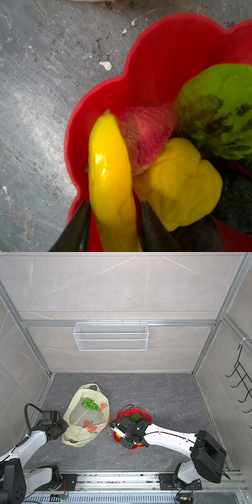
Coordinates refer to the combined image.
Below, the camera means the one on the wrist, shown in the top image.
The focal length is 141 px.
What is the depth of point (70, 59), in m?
0.15
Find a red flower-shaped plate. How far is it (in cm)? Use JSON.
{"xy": [174, 54], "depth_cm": 12.6}
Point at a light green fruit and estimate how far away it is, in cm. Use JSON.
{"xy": [228, 109], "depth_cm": 8.7}
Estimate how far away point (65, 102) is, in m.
0.15
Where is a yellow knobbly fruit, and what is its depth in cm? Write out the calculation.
Location: (178, 185)
Edge pixels: (154, 162), (206, 214)
Apparent size = sqrt((206 - 154)^2 + (214 - 162)^2) = 74 px
True size: about 5.2 cm
Depth = focal length * true size / apparent size = 141 * 5.2 / 74 = 9.9 cm
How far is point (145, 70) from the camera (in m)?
0.12
